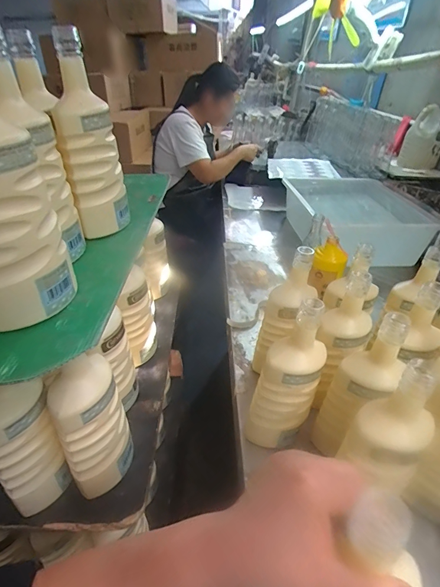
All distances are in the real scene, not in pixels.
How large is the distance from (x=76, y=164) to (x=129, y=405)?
0.376 m

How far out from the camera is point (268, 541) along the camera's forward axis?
21.7 centimetres

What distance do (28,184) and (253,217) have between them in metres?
1.213

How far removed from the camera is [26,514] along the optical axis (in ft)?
1.355

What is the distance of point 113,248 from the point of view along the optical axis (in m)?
0.500

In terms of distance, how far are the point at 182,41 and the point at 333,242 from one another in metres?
2.357

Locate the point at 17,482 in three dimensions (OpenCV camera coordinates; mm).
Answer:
(-236, 221, 386)

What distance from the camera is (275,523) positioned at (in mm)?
219

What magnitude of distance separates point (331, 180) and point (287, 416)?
1.142m

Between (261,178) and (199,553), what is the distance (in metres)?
1.710

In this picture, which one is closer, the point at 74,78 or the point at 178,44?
the point at 74,78

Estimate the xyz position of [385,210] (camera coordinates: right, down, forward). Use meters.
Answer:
(0.640, -0.320, 1.359)

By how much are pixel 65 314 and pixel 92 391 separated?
93 millimetres

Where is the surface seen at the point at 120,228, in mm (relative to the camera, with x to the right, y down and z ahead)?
(-160, -105, 545)

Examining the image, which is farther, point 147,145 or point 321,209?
point 147,145

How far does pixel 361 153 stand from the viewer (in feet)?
4.859

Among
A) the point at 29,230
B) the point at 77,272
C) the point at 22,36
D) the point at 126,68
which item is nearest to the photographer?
the point at 29,230

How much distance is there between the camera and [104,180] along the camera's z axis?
482 mm

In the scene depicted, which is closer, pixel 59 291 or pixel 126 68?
pixel 59 291

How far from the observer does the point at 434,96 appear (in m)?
1.641

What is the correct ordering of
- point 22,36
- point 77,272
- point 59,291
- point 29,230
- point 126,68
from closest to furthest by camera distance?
1. point 29,230
2. point 59,291
3. point 77,272
4. point 22,36
5. point 126,68

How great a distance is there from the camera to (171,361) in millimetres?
1010

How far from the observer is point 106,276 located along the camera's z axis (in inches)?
16.95
